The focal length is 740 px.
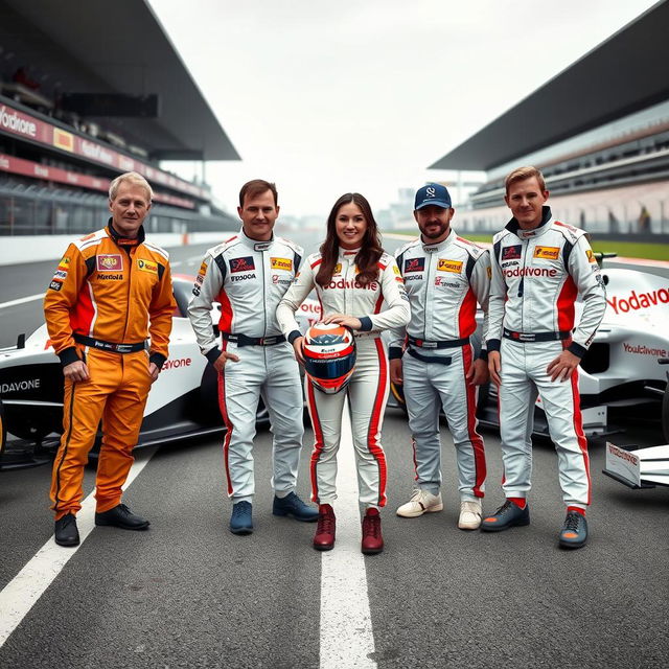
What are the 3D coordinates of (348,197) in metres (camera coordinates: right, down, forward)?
(0.07, -0.67, 3.62)

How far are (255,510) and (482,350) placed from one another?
1511 mm

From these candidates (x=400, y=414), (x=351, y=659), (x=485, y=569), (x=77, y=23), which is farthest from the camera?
(x=77, y=23)

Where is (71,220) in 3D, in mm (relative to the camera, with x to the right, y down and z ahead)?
(-10051, -4376, 28359)

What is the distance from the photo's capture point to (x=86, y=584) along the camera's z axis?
120 inches

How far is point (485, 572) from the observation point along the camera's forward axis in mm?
3195

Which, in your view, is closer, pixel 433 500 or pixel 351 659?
pixel 351 659

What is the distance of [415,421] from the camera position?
4035 millimetres

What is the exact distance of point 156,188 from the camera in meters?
55.4

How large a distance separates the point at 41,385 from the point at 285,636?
268 centimetres

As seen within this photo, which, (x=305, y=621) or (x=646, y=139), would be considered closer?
(x=305, y=621)

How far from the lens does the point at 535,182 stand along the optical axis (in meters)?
3.71

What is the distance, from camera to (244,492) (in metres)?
3.76

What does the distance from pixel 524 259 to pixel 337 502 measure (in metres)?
1.71

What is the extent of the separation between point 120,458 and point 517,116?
166ft

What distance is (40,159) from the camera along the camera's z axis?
33.7m

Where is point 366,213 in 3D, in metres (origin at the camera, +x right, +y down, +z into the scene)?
(0.16, -0.59, 3.63)

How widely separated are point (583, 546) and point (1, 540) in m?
2.76

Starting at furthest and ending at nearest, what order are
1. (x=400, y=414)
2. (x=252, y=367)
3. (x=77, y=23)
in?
(x=77, y=23) → (x=400, y=414) → (x=252, y=367)

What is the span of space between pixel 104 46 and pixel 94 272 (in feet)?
109

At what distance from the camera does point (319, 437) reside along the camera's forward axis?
366 centimetres

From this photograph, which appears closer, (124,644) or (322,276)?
(124,644)

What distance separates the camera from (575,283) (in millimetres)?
3725
